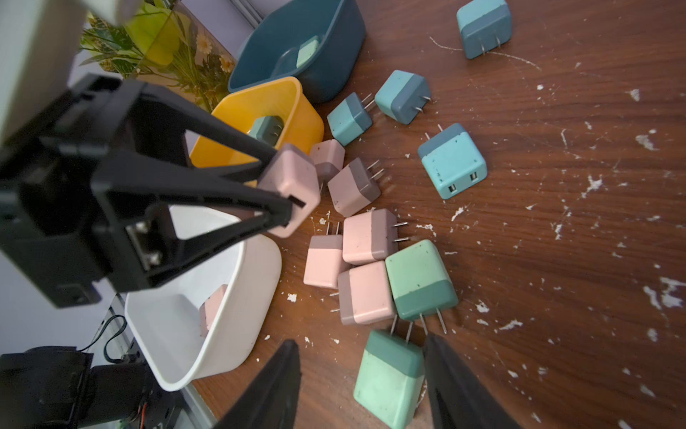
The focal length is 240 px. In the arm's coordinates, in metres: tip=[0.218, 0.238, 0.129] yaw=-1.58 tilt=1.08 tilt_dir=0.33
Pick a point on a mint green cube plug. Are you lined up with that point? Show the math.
Mint green cube plug: at (391, 367)
Where the gripper would land if lowered vertically: (436, 359)
Offset right in the picture ≈ -0.024 m
Offset up in the picture ≈ -0.004 m
Picture right, in the arm's axes = (cos(yaw), sin(yaw)) = (cos(-1.58), sin(-1.58)) = (-0.009, -1.000)
Picture up, in the arm's axes = (-sin(yaw), cos(yaw)) = (1.000, -0.009)
Move = offset right × picture right + offset up × picture up = -0.024 × (-0.009, -1.000) + (-0.004) × (1.000, -0.009) = (-0.004, 0.024) m
New position = tip + move = (0.218, 0.238) + (-0.004, 0.024) = (0.214, 0.262) m
Distance to move = √((-0.004)² + 0.024²) = 0.024 m
Lined up (within 0.02 m)? 0.024 ≥ 0.02, so no
